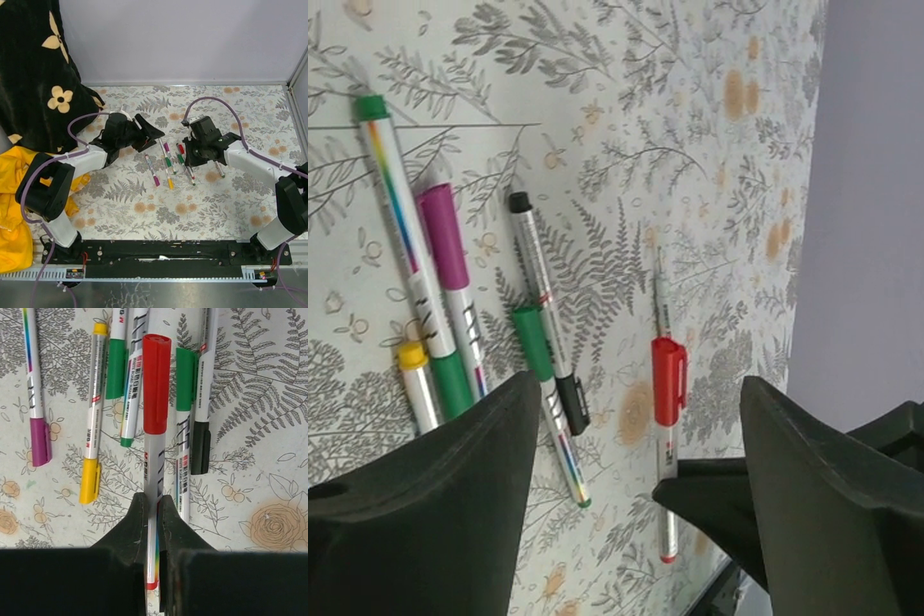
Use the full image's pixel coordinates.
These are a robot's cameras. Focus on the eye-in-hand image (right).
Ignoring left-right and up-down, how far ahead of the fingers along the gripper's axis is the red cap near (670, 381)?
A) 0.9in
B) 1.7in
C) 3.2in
B) 1.7in
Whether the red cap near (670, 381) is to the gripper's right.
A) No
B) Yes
B) Yes
